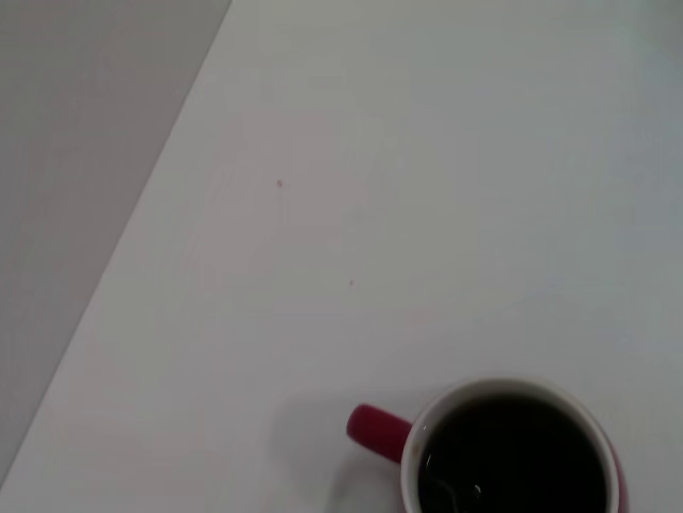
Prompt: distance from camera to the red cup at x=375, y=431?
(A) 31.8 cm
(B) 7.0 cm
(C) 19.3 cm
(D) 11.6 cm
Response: A

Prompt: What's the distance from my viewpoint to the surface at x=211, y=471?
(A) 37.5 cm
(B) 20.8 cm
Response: A

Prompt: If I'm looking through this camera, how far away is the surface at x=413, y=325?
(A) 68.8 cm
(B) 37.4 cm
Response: B

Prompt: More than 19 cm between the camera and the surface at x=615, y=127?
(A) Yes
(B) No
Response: A

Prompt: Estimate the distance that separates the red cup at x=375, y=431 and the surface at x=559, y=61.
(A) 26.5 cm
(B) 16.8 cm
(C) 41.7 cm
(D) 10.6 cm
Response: A

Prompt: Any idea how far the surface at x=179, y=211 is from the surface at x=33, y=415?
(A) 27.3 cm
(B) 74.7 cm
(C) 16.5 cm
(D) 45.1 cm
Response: C

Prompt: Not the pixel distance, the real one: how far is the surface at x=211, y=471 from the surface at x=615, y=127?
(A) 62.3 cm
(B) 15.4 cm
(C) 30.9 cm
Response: C

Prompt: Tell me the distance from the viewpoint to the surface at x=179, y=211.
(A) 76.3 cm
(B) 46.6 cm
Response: B

